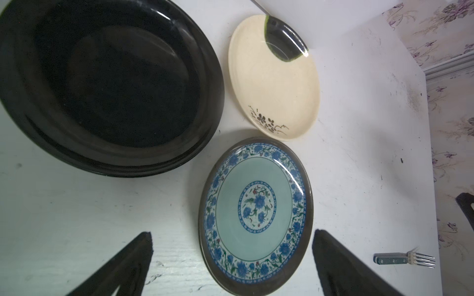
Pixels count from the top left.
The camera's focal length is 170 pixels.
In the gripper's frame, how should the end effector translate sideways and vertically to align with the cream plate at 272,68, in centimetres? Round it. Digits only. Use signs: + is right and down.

[+6, -7]

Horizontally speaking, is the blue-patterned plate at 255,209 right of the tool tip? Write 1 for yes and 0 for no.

1

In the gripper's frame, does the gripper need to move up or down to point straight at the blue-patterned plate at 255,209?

down

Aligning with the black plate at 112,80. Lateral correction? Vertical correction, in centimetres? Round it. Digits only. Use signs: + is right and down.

[-10, -7]

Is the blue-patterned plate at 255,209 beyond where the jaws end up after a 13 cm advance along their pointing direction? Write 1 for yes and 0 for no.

0

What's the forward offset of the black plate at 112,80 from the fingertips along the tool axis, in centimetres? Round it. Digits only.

8

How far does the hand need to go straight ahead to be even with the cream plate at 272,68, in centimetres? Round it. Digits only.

18

